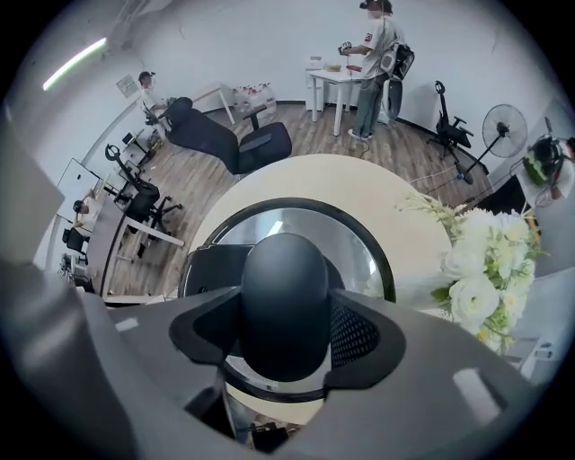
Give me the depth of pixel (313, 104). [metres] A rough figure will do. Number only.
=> 1.6
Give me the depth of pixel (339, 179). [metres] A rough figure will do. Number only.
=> 0.5
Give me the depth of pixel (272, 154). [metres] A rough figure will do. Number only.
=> 1.0
